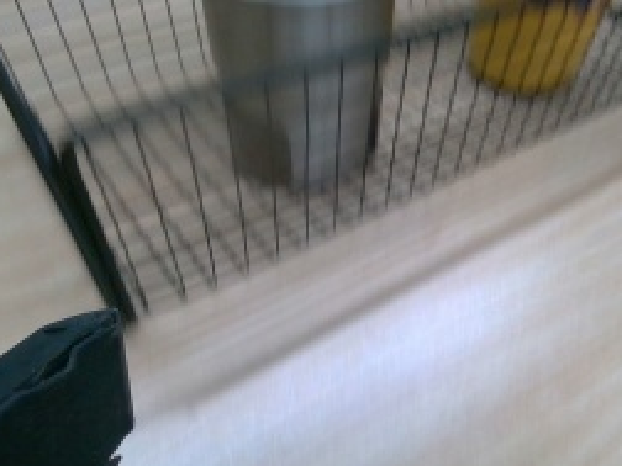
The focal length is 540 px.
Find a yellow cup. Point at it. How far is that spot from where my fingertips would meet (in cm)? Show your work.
Where the fingertips would meet: at (381, 331), depth ≈ 11.4 cm
Yellow cup: at (529, 33), depth ≈ 26.4 cm
Forward = object depth − fingertip depth = 26.4 − 11.4 = 15.0 cm
Right of the fingertips ≈ 8.6 cm
Down from the fingertips ≈ -13.8 cm
Total distance = √(forward² + right² + down²) = √(15.0² + 8.6² + (-13.8)²) = 22.1 cm
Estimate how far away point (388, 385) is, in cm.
18.2
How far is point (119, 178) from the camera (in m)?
0.24
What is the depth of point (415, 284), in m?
0.21
